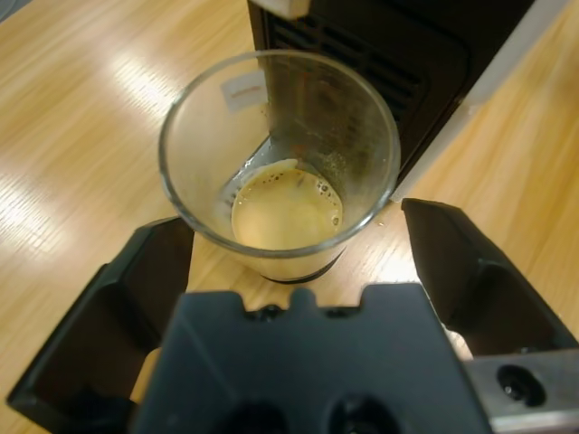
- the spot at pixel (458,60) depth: 2.9 inches.
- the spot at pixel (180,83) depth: 8.9 inches.
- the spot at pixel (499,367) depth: 1.9 inches.
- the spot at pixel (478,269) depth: 2.9 inches.
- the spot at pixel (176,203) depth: 2.9 inches.
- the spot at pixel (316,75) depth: 3.8 inches.
